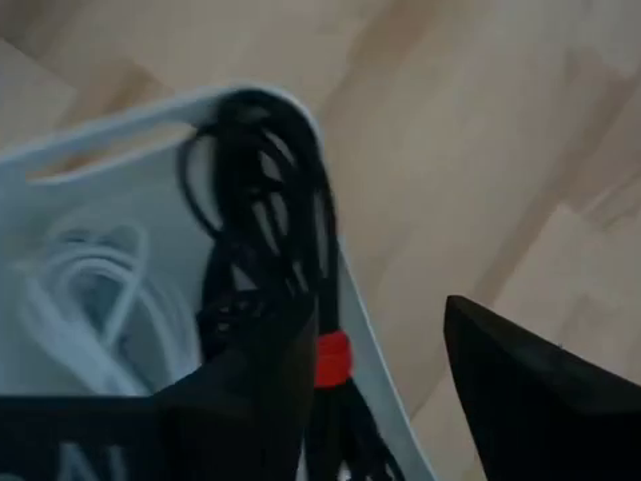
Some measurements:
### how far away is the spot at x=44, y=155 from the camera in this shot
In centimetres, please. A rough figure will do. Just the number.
20

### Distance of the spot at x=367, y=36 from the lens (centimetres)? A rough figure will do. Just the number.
22

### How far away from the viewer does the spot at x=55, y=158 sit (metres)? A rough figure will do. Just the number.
0.20

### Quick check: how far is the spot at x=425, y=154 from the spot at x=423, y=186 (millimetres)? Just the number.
17

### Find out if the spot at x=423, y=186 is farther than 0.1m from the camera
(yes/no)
Yes

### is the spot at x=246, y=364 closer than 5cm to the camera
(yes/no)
No

